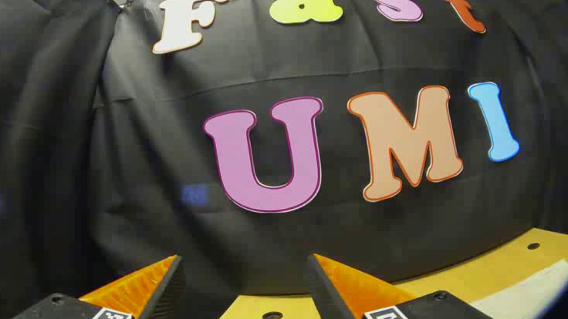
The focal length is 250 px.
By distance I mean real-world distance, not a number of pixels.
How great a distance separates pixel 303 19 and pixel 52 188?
92.9 centimetres

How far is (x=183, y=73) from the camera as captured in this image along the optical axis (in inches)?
24.59

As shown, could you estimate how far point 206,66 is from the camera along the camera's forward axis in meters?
0.63

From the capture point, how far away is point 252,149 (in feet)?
2.05

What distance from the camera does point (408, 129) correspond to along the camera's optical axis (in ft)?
1.97

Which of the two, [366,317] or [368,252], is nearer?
[366,317]

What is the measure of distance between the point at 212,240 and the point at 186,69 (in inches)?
21.93

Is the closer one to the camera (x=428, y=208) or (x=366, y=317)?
(x=366, y=317)

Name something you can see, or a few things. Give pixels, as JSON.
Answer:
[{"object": "wooden table", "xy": [495, 272]}]

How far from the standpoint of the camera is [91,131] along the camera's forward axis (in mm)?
599

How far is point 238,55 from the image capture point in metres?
0.64

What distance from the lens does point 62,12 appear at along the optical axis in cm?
41.1

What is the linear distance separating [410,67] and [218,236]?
778mm

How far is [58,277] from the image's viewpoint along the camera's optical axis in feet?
1.28

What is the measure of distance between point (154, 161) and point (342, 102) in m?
0.54

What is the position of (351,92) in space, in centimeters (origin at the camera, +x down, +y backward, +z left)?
(-19.8, -61.3, -18.2)

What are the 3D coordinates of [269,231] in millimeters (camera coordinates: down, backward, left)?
(217, -629, 33)

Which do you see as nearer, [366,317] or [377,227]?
[366,317]
